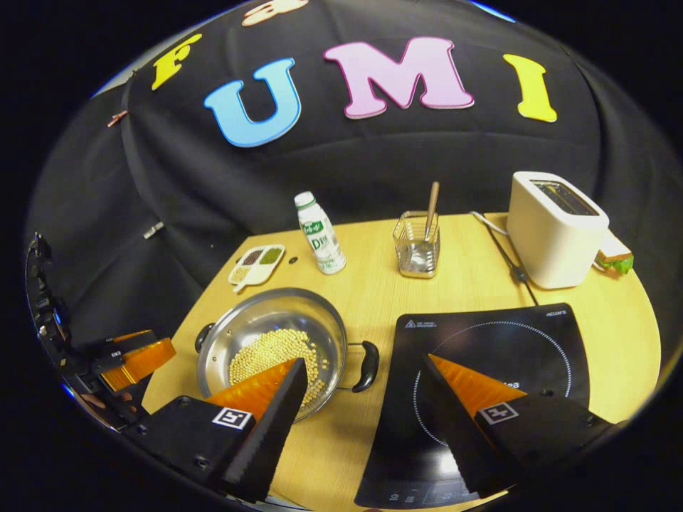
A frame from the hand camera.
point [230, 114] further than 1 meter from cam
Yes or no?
no
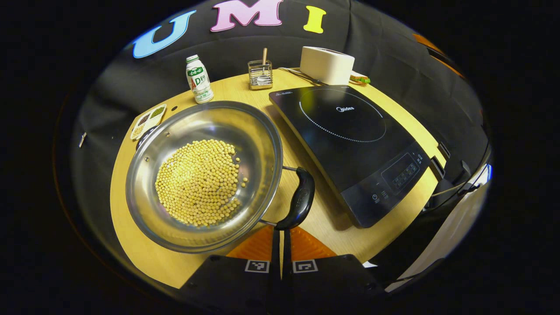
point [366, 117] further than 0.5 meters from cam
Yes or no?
no
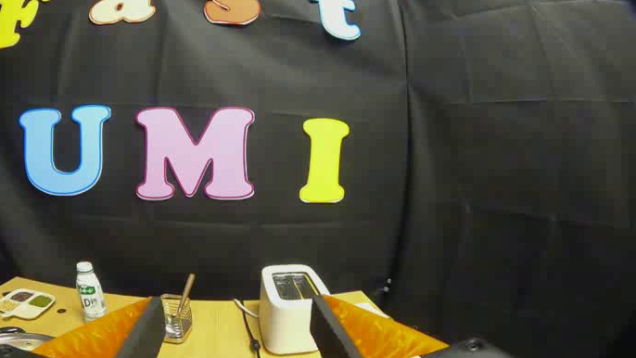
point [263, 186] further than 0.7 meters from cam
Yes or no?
yes
